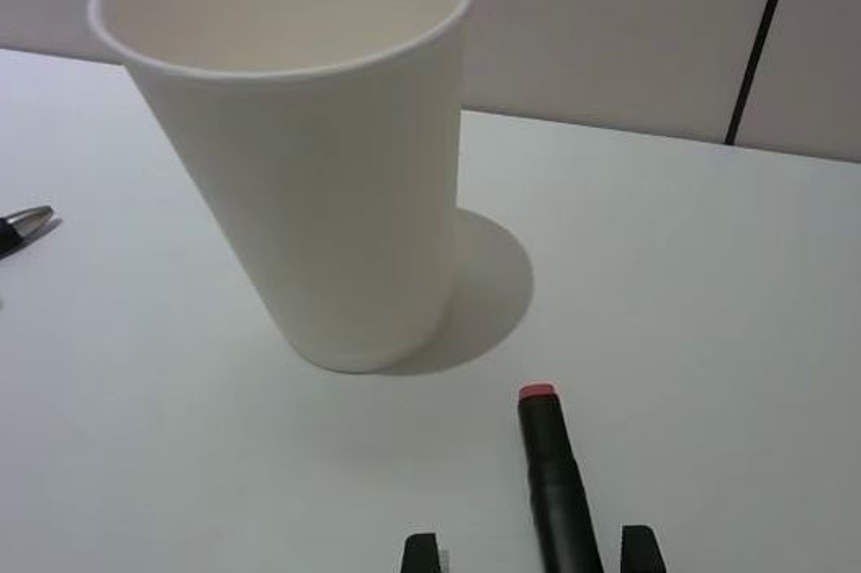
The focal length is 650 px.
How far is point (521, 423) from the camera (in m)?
0.212
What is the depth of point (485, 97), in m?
0.338
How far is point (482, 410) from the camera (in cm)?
22.6
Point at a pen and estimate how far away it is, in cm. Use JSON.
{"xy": [563, 521], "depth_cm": 18.3}
